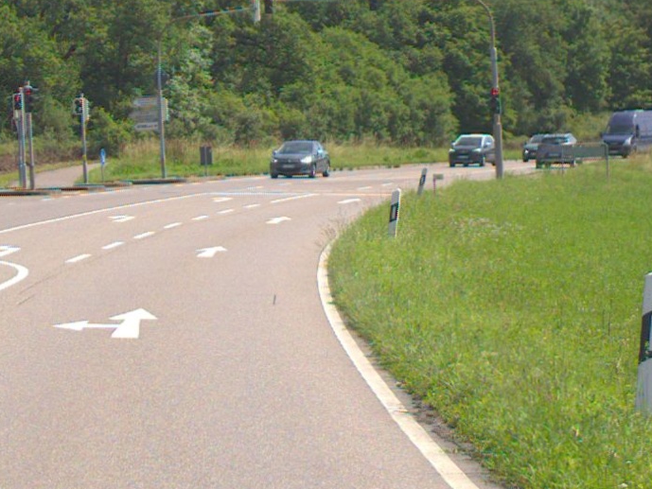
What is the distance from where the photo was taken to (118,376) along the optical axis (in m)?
21.9

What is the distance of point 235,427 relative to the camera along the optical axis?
58.9 ft

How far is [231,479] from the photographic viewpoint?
50.0 feet

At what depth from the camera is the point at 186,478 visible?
15.2 m

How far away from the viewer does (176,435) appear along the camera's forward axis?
57.5 ft

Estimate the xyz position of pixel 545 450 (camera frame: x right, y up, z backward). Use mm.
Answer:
(1021, -958, -15256)

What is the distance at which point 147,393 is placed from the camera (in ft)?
67.4

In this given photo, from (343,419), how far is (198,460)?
266 cm

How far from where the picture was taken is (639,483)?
43.1 feet

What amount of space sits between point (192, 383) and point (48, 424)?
128 inches

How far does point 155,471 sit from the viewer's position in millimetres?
15537

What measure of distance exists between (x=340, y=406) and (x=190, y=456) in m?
3.19

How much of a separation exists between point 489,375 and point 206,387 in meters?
2.38

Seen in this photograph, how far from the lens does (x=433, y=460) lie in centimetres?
1625

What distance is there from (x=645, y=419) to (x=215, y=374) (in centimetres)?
721

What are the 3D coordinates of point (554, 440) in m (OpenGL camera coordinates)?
(1.08, -0.92, -15.50)

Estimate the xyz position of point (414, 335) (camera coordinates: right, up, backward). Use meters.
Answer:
(0.65, -0.66, -23.77)

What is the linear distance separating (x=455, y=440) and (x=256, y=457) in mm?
1369
